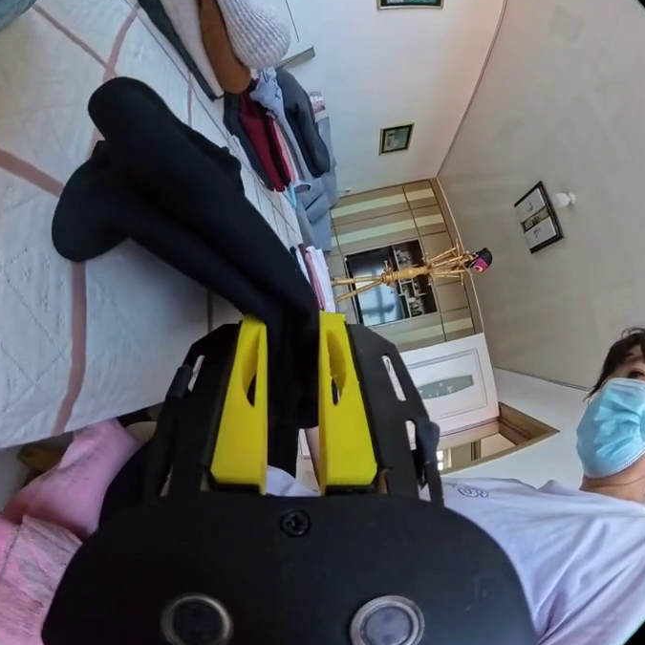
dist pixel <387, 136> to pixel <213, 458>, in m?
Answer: About 3.752 m.
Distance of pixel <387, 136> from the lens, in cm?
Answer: About 285.1 cm.
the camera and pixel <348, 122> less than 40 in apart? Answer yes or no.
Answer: No.
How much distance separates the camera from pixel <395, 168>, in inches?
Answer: About 142.1 in.
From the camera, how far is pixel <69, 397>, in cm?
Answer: About 12.3 cm.
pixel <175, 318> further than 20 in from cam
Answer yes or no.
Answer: No.
